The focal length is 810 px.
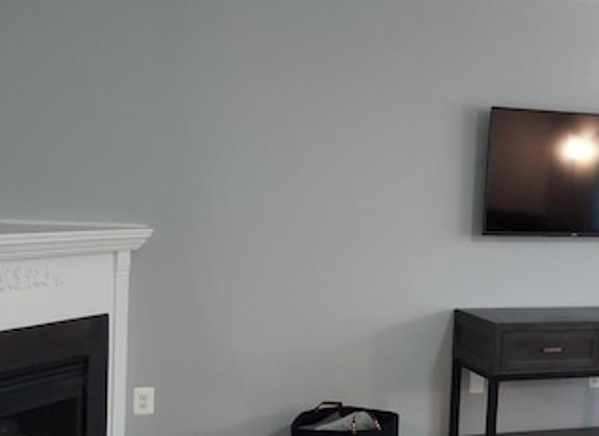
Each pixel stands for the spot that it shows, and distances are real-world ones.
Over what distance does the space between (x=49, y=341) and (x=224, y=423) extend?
92cm

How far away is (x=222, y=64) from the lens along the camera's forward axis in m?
3.60

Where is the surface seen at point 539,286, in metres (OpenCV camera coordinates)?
(1.23, 0.35, 4.01)

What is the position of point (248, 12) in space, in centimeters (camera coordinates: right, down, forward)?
(-20, -87, 361)

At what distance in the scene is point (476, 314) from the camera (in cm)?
374

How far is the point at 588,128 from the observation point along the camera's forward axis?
3893mm

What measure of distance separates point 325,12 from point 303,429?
183 centimetres

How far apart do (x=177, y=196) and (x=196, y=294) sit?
1.41ft

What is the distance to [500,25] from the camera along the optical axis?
12.7 ft

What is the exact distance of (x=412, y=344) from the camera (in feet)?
12.7

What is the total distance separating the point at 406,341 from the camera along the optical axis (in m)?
3.87

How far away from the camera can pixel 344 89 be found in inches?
147

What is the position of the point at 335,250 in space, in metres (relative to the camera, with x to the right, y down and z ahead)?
(0.17, 0.15, 3.75)

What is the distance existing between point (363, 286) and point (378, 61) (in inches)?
41.0

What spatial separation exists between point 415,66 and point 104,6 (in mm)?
1359

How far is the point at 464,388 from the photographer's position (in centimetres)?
396

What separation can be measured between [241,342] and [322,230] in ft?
2.05

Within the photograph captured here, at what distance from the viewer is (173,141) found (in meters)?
3.57
